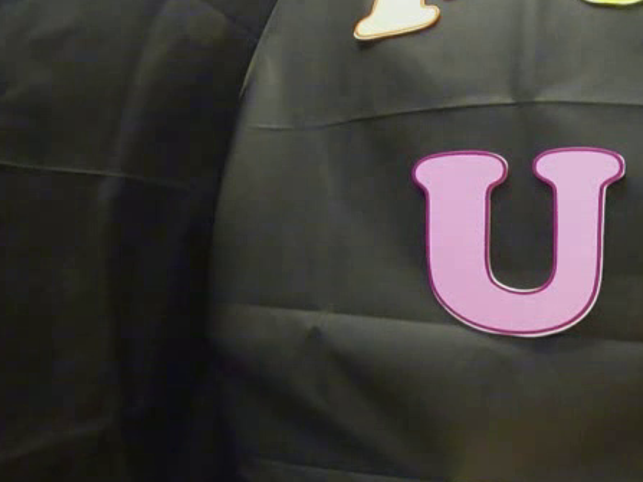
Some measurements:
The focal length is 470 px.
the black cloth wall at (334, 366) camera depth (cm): 75.6
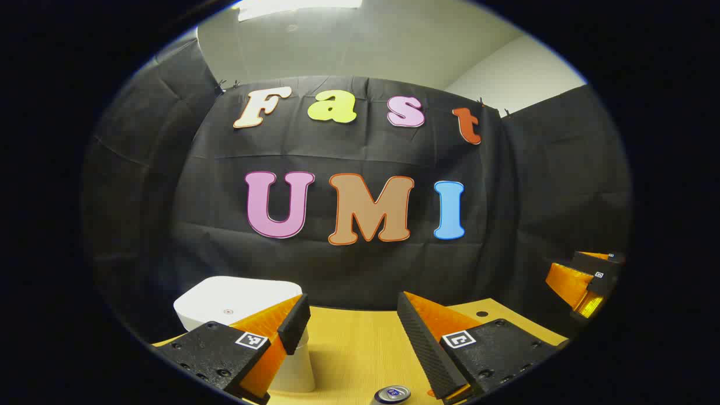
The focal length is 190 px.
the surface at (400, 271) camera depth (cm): 67.2
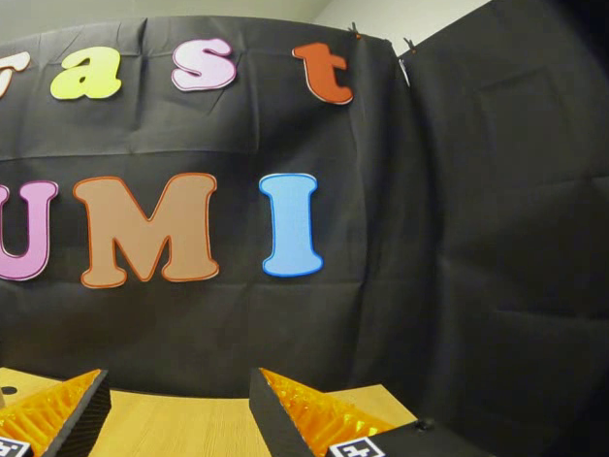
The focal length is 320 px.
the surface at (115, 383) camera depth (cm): 59.6
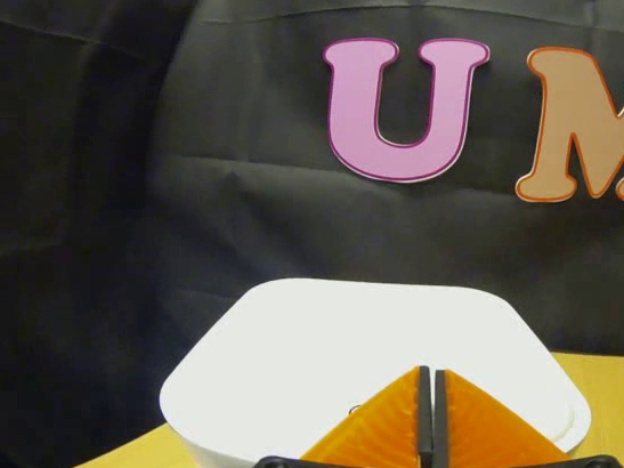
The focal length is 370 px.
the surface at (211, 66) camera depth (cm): 74.0
